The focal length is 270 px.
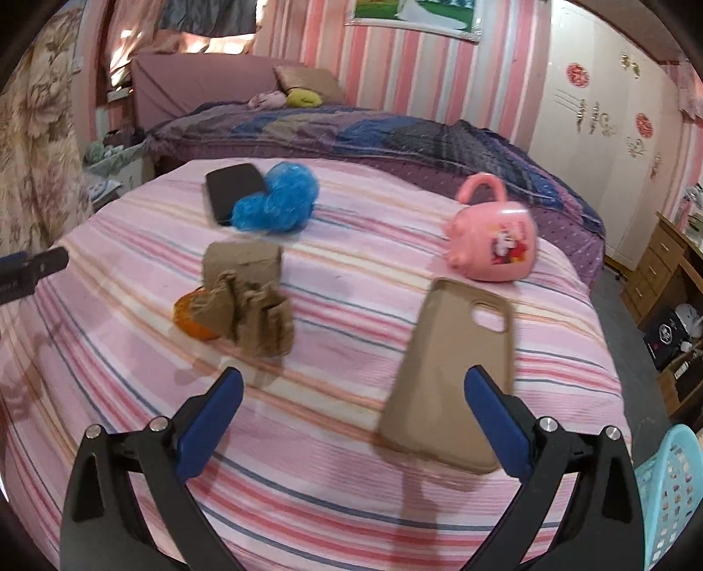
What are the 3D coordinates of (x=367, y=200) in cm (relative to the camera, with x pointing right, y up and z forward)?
(1.9, 10.6, 31.7)

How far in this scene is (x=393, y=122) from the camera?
112.1 centimetres

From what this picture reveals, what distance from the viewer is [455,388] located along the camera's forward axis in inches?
5.81

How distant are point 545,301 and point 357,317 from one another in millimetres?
188

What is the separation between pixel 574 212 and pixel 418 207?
2.222 ft

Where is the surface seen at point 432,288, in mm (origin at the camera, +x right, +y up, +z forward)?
(65, 0, 215)

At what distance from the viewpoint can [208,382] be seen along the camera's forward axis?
0.13 meters

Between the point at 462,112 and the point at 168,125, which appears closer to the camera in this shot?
the point at 168,125

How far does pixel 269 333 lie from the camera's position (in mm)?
137

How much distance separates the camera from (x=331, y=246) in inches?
9.92

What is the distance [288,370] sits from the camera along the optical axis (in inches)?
5.89

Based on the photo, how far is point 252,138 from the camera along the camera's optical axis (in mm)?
837

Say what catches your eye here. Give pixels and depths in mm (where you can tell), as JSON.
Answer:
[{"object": "mauve headboard", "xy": [197, 86], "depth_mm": 1167}, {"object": "basket", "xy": [668, 491]}]

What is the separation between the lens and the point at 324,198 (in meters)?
0.32

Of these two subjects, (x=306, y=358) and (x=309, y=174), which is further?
(x=309, y=174)

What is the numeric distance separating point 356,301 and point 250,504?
152mm

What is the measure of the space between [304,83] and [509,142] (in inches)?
77.17

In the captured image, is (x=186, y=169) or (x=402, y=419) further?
(x=186, y=169)
